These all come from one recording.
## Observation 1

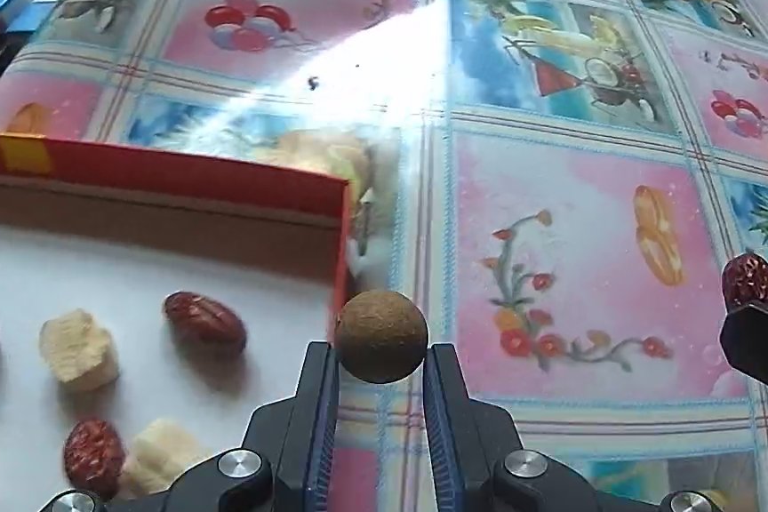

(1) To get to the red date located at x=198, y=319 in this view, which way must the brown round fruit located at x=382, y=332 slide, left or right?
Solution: left
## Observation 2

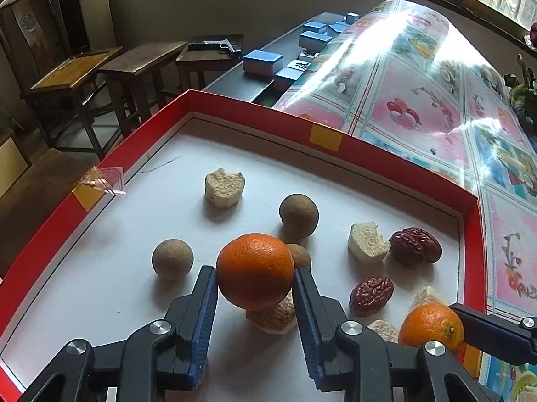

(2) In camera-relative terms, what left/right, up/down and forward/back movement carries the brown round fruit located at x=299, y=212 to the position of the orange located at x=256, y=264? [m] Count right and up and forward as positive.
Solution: [-0.025, -0.020, -0.052]
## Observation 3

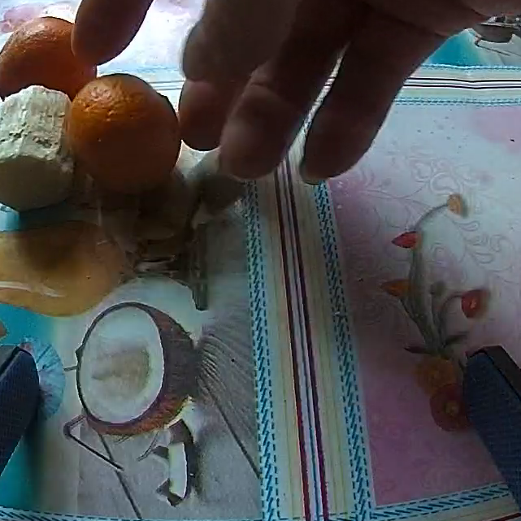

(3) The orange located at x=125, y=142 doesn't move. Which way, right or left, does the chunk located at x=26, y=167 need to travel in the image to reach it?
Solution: right
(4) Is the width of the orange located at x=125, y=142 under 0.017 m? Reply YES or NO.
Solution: NO
